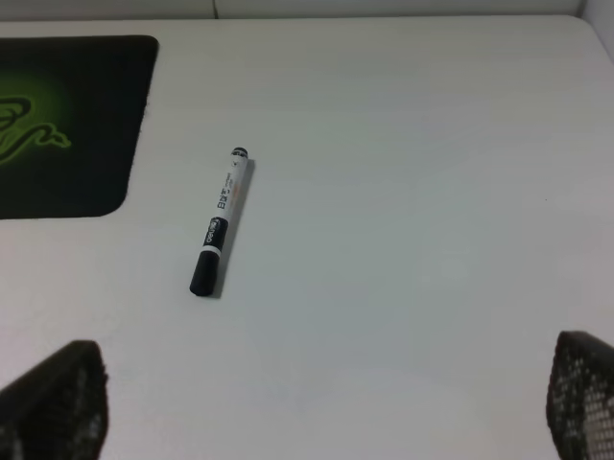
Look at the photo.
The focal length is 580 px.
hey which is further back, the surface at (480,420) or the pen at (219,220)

pen at (219,220)

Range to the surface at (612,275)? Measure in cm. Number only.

42.2

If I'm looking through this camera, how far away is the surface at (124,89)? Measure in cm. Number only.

55.3

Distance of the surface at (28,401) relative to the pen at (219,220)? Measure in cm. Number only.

35.3

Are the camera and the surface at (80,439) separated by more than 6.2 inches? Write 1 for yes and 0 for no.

0

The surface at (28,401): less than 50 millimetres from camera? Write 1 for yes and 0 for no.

0

